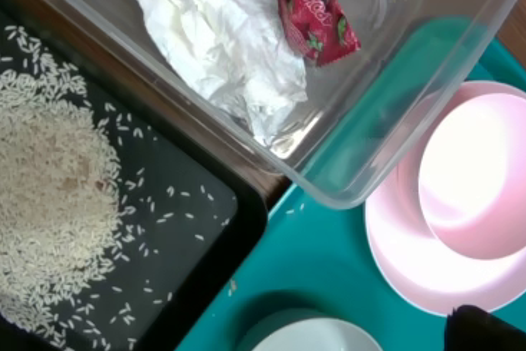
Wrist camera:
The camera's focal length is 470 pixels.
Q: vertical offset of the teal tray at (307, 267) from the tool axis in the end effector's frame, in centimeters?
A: 16.2 cm down
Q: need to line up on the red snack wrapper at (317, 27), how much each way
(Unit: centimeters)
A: 5.7 cm right, 1.8 cm up
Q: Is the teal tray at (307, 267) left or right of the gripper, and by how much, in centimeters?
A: 6.4 cm right
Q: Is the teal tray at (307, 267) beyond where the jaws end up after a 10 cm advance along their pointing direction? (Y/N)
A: Y
